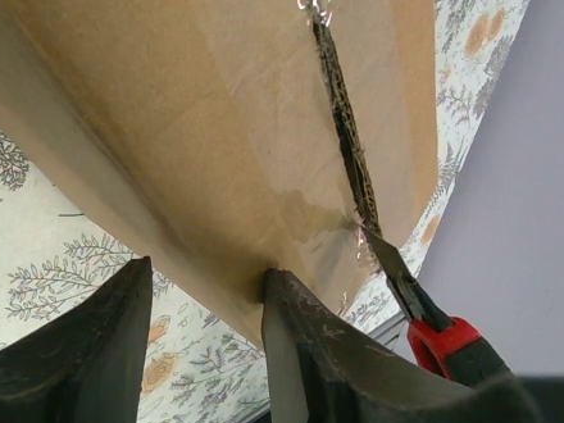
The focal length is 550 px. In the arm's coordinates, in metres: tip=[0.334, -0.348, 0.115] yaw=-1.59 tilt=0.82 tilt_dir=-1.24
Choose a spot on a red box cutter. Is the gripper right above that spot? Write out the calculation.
Red box cutter: at (454, 353)
Going straight down, the gripper lands at: (209, 280)
Offset right in the image ≈ 0.038 m
Offset up in the image ≈ -0.016 m
Image right, in the arm's axes = (cos(yaw), sin(yaw)) = (cos(-1.59), sin(-1.59)) = (-0.019, -1.000)
Image up, in the arm's axes = (-sin(yaw), cos(yaw)) = (1.000, -0.019)
Move = offset right × image right + offset up × image up = 0.038 × (-0.019, -1.000) + (-0.016) × (1.000, -0.019) = (-0.017, -0.038) m
Goal = tip + move = (0.334, -0.348) + (-0.017, -0.038) = (0.317, -0.386) m
Length of the move = √((-0.017)² + (-0.038)²) = 0.042 m
Lined up (within 0.02 m)? 0.042 ≥ 0.02, so no
